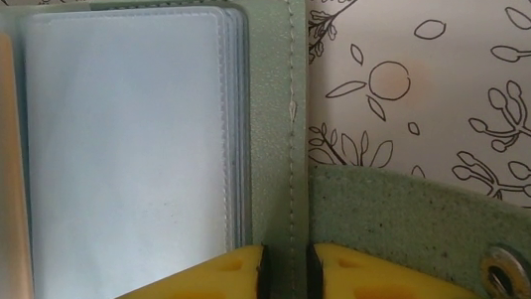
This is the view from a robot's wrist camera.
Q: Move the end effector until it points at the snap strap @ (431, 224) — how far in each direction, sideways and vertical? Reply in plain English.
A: Centering the claw on the snap strap @ (431, 224) means moving it 27 mm to the right and 21 mm up.
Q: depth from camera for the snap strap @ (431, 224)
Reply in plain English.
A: In this image, the depth of the snap strap @ (431, 224) is roughly 74 mm.
